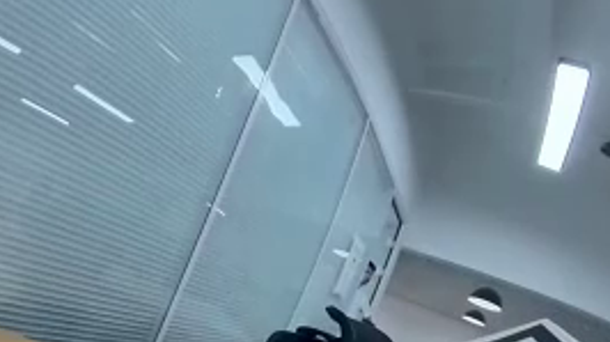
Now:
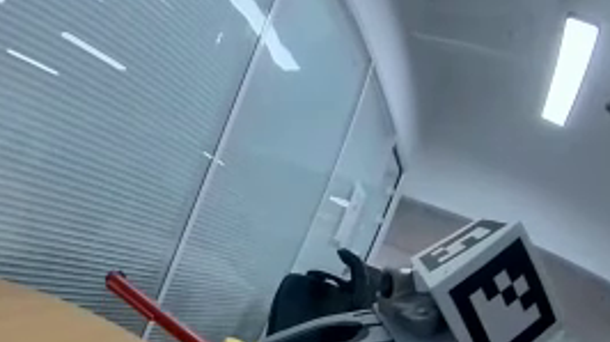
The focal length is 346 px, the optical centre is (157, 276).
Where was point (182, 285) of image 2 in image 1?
[178, 335]
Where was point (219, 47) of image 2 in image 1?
[218, 102]
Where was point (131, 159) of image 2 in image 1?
[132, 209]
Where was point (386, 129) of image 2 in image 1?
[384, 183]
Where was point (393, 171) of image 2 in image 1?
[392, 223]
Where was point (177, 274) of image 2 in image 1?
[173, 324]
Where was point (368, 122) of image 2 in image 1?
[365, 176]
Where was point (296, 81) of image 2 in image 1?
[296, 136]
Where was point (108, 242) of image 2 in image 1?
[108, 288]
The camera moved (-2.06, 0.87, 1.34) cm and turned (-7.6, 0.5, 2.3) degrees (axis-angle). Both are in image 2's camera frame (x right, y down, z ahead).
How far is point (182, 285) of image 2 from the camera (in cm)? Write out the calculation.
Match in image 1: (178, 335)
Lens distortion: small
Corrected for the turn = (178, 335) rotated by (7.6, -0.5, -2.3) degrees = (176, 288)
Shift in x = 176 - 182 = -6 px, too small to triangulate
Depth: about 141.3 cm
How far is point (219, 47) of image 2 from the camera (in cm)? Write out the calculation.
Match in image 1: (218, 102)
Lens distortion: too large to triangulate
Depth: about 102.8 cm
